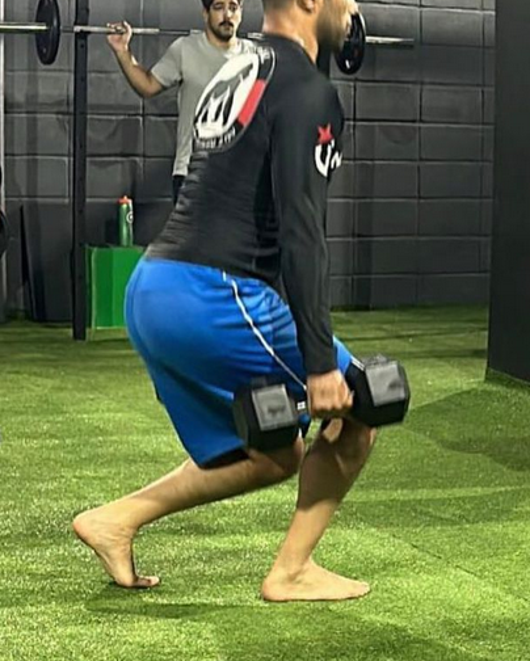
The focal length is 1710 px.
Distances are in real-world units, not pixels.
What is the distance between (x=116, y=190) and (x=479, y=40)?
2351mm

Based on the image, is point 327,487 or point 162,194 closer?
point 327,487

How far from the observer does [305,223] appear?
3063 millimetres

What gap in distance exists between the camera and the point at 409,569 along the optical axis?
149 inches

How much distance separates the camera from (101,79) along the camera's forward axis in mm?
8581

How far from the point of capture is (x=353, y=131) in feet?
30.4

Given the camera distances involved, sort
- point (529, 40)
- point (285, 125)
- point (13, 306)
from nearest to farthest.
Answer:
point (285, 125)
point (529, 40)
point (13, 306)

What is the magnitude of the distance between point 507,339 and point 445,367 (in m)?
0.59

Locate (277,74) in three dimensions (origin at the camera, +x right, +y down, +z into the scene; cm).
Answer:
(2, -47, 311)

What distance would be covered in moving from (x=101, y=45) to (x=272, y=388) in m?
5.69

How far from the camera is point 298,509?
3.46m

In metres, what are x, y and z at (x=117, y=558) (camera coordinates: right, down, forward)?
(-0.30, 0.47, 3.55)

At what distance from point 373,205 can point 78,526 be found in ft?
19.7

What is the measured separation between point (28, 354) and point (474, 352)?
1957 millimetres

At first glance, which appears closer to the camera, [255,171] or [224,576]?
[255,171]

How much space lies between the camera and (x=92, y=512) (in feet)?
11.7

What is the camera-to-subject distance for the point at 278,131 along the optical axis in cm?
308

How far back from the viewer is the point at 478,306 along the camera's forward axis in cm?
957

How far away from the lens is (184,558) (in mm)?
3880

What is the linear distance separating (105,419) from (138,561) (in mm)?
1876

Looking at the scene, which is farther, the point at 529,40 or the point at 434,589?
the point at 529,40

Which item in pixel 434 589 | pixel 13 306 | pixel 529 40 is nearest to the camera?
pixel 434 589

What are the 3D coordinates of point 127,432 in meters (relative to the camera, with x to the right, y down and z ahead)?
(-0.44, 0.32, 5.46)
